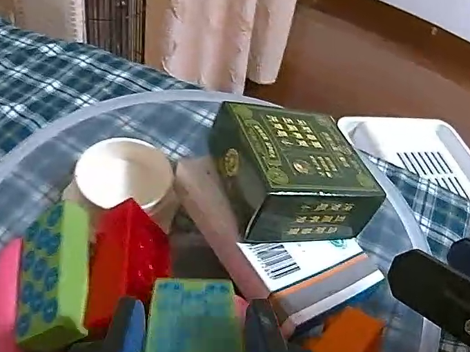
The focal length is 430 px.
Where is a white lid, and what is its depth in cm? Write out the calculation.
Location: (122, 173)
Edges: (74, 168), (174, 181)
Size in pixels = sqrt((174 - 74)^2 + (181 - 168)^2) = 101 px
True size ≈ 5.1 cm
Distance = focal length * true size / size in pixels = 430 * 5.1 / 101 = 21.7 cm
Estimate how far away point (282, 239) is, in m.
0.187
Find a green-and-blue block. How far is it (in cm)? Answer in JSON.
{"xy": [191, 346], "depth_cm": 10.9}
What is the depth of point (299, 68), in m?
1.752
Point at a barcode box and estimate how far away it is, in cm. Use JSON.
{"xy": [301, 270], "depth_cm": 18.1}
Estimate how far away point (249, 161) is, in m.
0.178
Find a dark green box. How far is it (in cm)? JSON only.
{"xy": [295, 166], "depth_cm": 17.9}
